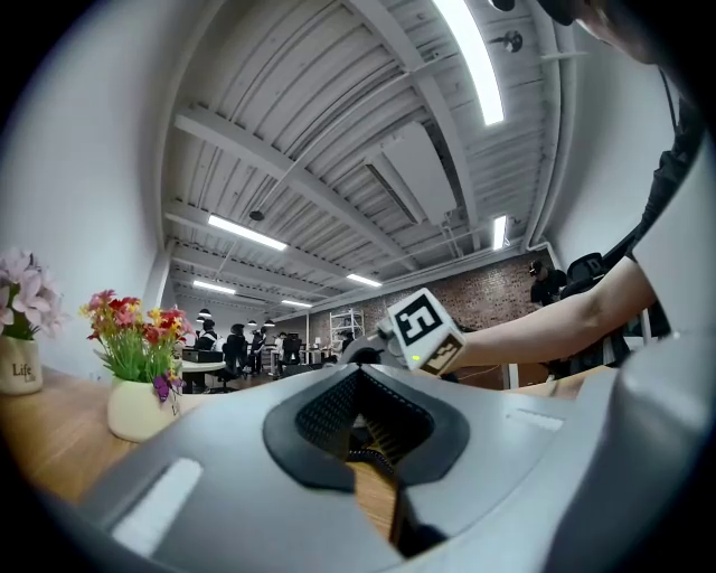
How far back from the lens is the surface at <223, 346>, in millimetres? about 2105 mm
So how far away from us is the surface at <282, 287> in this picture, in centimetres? about 444.4 cm
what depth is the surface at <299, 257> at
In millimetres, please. about 3461 mm
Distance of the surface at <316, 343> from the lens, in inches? about 169.3 in
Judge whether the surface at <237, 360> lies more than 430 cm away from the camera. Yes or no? no
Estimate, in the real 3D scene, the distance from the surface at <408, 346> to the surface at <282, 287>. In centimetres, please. about 477.8 cm
